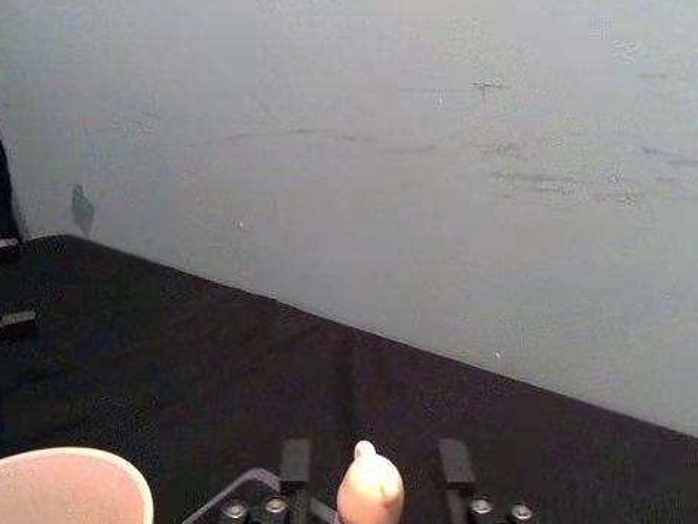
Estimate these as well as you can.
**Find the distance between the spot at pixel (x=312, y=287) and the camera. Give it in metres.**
0.573 metres.

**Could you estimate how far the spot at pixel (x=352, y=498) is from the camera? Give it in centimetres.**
14.2 centimetres.

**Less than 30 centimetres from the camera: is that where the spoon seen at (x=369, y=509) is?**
Yep.

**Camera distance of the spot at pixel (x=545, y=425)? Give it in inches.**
15.7 inches.

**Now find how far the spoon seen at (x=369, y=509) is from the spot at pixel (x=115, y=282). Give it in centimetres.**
61.3 centimetres.

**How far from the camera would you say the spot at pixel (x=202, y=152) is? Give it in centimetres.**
60.6 centimetres.

